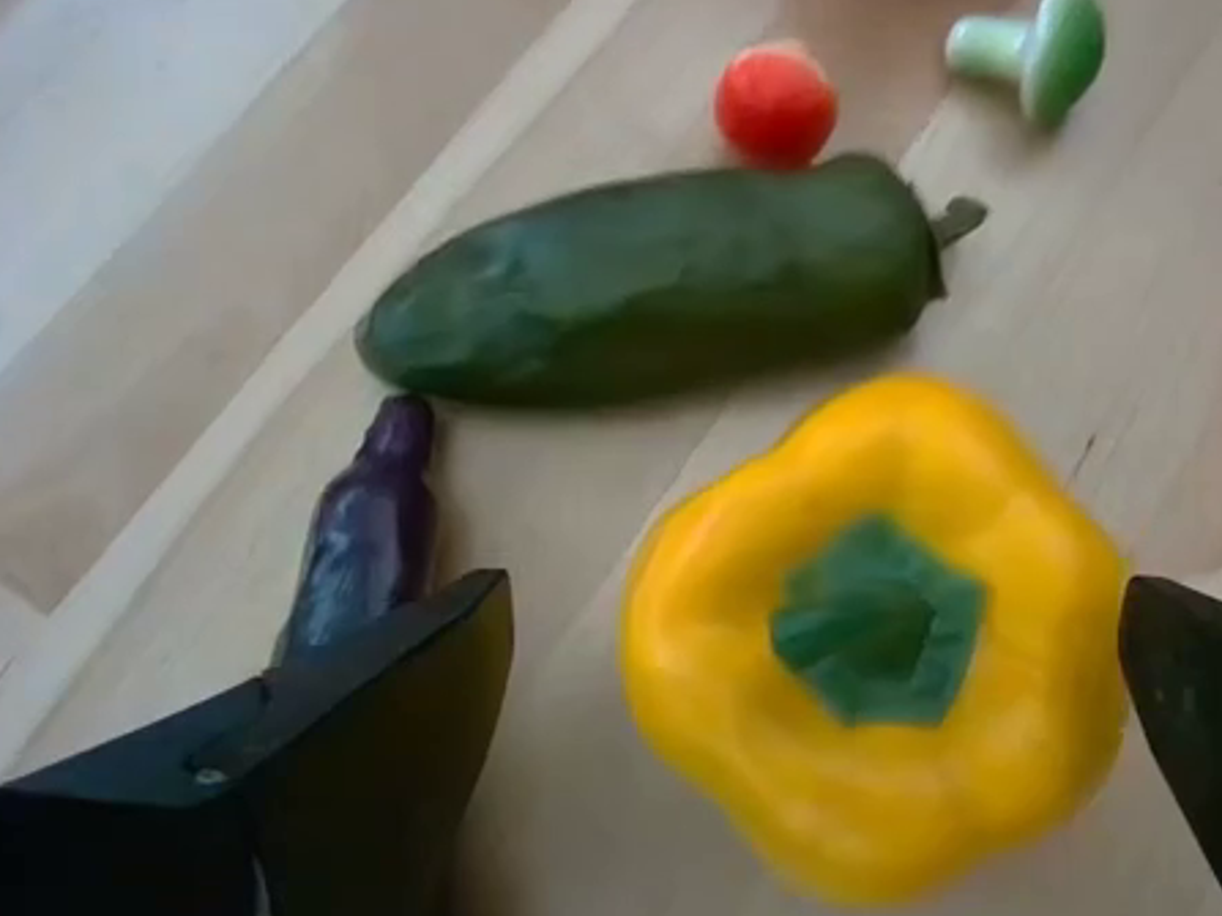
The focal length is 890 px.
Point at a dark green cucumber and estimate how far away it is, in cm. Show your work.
Position in the image: (657, 283)
Endpoints: (630, 180), (671, 392)
Apparent size = √((671 - 630)² + (392 - 180)²) = 216 px
Actual size ≈ 4.4 cm
Depth = focal length · actual size / apparent size = 890 · 4.4 / 216 = 18.1 cm
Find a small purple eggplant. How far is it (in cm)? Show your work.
Position in the image: (367, 526)
Endpoints: (310, 523), (431, 558)
Apparent size = √((431 - 310)² + (558 - 523)²) = 126 px
Actual size ≈ 2.4 cm
Depth = focal length · actual size / apparent size = 890 · 2.4 / 126 = 17.0 cm
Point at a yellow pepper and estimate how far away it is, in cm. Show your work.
Position in the image: (873, 624)
Endpoints: (734, 474), (1042, 829)
Apparent size = √((1042 - 734)² + (829 - 474)²) = 470 px
Actual size ≈ 6.2 cm
Depth = focal length · actual size / apparent size = 890 · 6.2 / 470 = 11.7 cm
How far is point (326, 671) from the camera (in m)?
0.08
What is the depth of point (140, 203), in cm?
20.3
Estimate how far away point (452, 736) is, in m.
0.09
